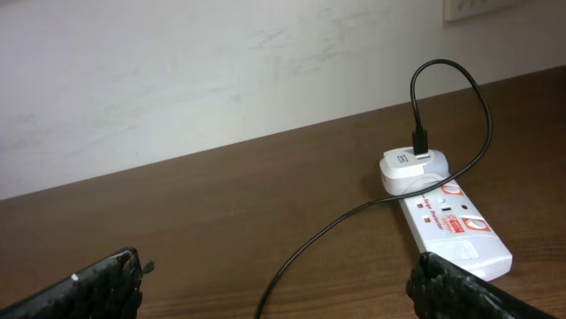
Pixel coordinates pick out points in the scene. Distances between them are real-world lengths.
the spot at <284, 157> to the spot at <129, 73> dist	35.3 centimetres
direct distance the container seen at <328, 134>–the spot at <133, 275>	Not in the image
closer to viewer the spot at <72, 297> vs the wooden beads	Not found
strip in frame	Yes
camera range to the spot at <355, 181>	40.9 centimetres
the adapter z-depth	31.1 centimetres
